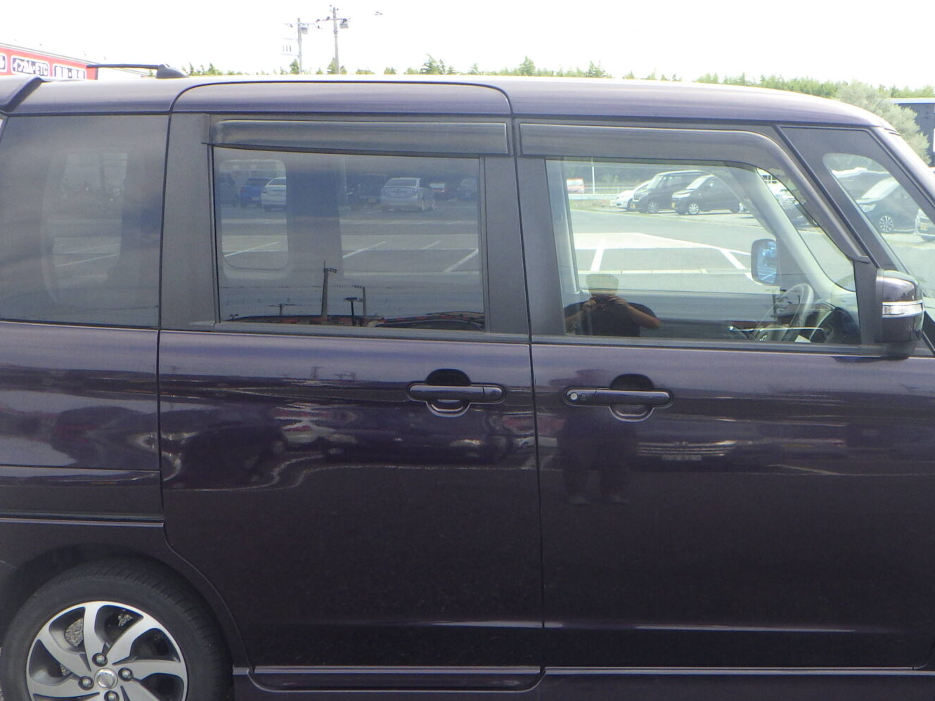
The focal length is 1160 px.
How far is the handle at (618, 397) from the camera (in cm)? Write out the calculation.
Opposite edges: (565, 396), (670, 399)
True size ~ 24.4 cm
Size in the image = sqrt((670 - 565)**2 + (399 - 396)**2) = 105 px
Depth = focal length * true size / size in the image = 1160 * 24.4 / 105 = 269.6 cm
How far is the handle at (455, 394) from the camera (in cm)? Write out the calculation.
Opposite edges: (408, 393), (503, 393)
True size ~ 21.9 cm
Size in the image = 503 - 408 = 95 px
Depth = focal length * true size / size in the image = 1160 * 21.9 / 95 = 267.4 cm
